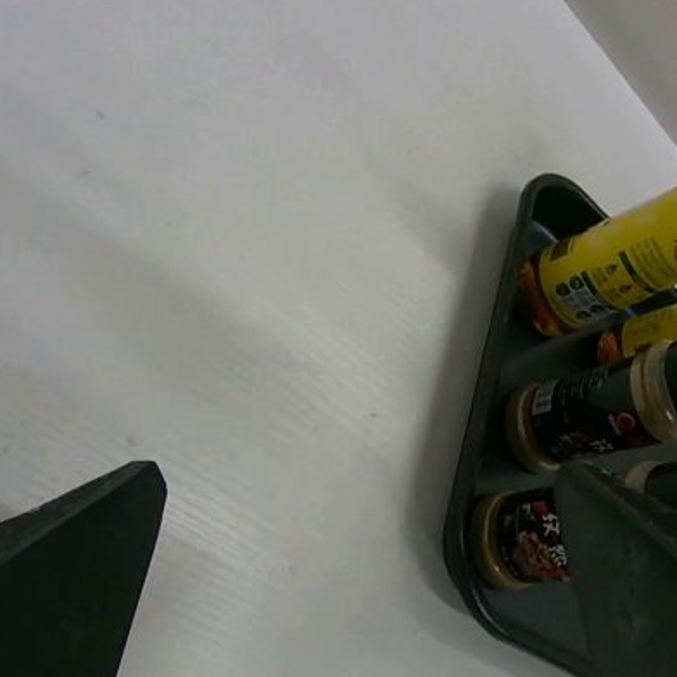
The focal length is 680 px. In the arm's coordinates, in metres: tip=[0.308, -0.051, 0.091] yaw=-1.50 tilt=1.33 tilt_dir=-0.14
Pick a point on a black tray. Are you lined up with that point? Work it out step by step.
Black tray: pixel (537, 617)
Where the gripper would land if it went straight down: (197, 528)
Gap right in the picture ~ 0.156 m
Gap up in the picture ~ -0.020 m
Picture right, in the arm's axes = (cos(yaw), sin(yaw)) = (cos(-1.50), sin(-1.50)) = (0.071, -0.997)
Picture up, in the arm's axes = (-sin(yaw), cos(yaw)) = (0.997, 0.071)
Move = gap right * picture right + gap up * picture up = 0.156 * (0.071, -0.997) + (-0.020) * (0.997, 0.071) = (-0.009, -0.157) m
Goal = tip + move = (0.308, -0.051) + (-0.009, -0.157) = (0.299, -0.208) m
Length of the move = sqrt((-0.009)**2 + (-0.157)**2) = 0.157 m
Lined up (within 0.02 m)? 0.157 >= 0.02, so no
